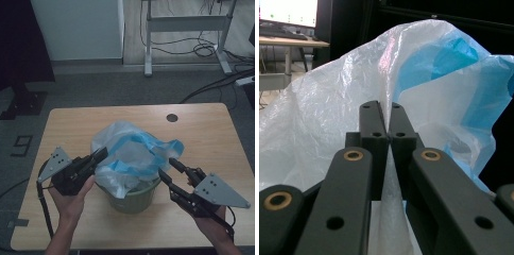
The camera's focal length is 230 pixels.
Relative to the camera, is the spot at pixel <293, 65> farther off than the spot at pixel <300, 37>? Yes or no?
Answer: Yes.
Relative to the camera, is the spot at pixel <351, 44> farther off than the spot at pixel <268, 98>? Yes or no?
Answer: No.
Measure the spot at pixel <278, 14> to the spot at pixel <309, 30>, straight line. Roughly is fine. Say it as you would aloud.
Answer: Twenty-seven centimetres.
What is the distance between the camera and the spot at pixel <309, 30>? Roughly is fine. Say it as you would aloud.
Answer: One hundred eighty-nine centimetres.
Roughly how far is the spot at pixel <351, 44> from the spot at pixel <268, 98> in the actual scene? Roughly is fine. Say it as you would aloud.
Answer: One hundred twenty-seven centimetres.
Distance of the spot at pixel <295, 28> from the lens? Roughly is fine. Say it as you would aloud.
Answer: One hundred eighty-three centimetres.
